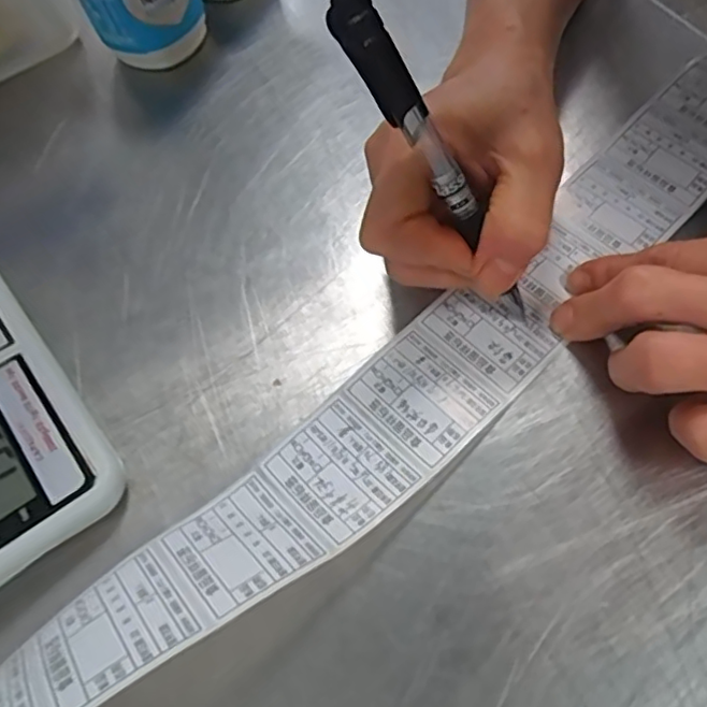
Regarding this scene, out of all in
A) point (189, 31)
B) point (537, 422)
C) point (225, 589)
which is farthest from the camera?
point (189, 31)

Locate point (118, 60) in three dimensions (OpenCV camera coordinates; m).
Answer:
(-0.133, -0.168, 0.366)

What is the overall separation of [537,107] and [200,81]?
0.208 meters

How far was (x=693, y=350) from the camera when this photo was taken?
0.189 m

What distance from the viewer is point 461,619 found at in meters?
0.213

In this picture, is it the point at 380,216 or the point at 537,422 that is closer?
the point at 380,216

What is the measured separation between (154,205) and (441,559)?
20.9cm

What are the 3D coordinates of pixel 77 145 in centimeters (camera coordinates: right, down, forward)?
(-14.6, -11.2, 34.9)

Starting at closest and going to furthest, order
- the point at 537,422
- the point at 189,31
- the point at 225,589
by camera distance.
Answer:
the point at 225,589, the point at 537,422, the point at 189,31

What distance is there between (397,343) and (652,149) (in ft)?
0.503

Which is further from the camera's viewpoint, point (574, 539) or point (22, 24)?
point (22, 24)

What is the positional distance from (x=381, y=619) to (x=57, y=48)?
1.162ft

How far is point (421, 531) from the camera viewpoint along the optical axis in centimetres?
22.7

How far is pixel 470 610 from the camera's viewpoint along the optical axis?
0.214 meters

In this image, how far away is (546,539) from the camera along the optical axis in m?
0.219

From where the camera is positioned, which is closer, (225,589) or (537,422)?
(225,589)

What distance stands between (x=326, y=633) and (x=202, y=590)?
0.043 meters

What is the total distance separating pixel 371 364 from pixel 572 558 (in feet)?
0.327

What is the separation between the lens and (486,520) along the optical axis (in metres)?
0.225

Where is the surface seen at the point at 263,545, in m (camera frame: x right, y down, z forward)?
(-0.028, 0.061, 0.219)

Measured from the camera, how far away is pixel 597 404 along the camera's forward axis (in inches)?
9.30

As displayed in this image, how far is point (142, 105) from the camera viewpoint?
1.181ft

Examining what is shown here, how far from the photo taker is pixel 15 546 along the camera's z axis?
0.227m
